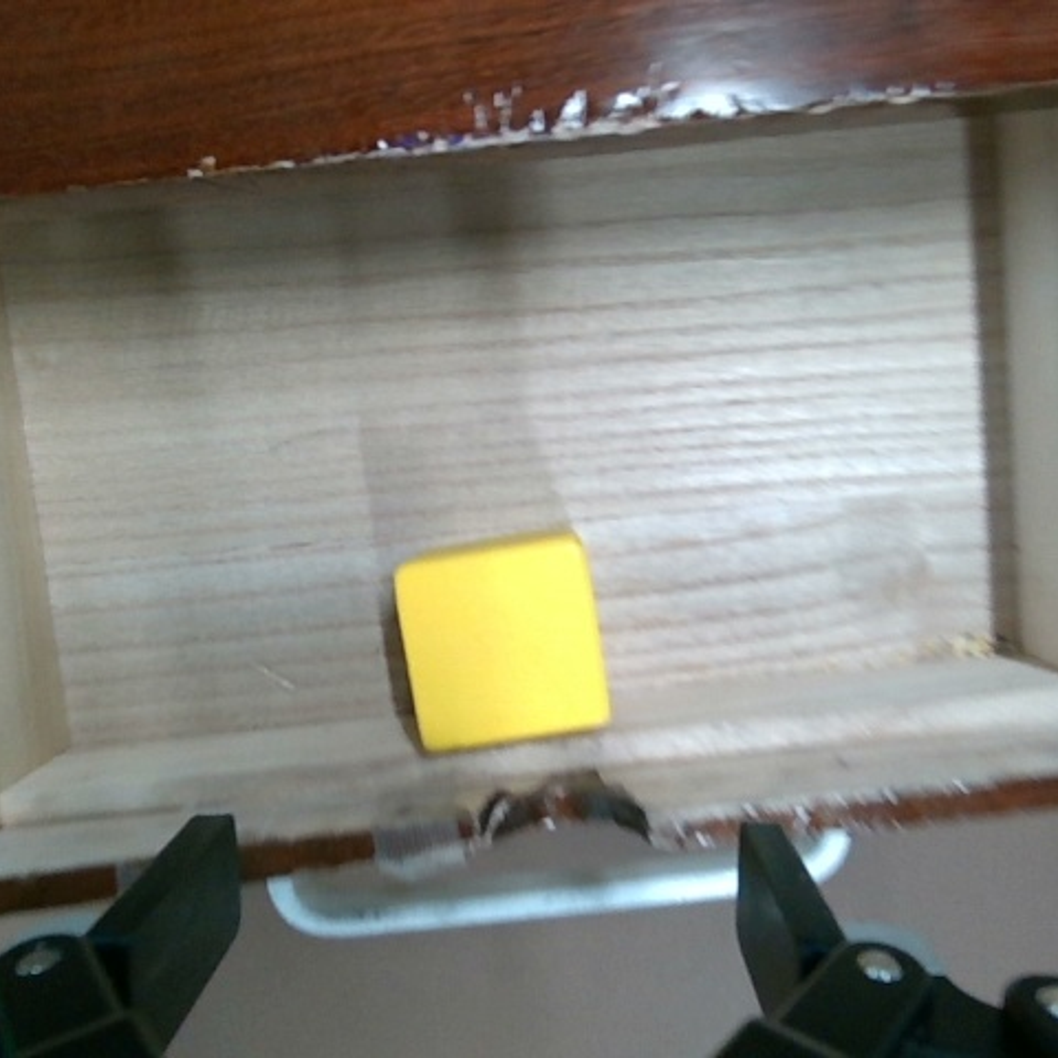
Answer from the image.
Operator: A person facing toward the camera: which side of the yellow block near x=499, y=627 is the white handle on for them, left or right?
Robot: right
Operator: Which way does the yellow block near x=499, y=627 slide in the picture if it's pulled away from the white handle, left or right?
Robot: right
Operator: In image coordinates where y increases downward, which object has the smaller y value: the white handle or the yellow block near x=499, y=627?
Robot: the yellow block
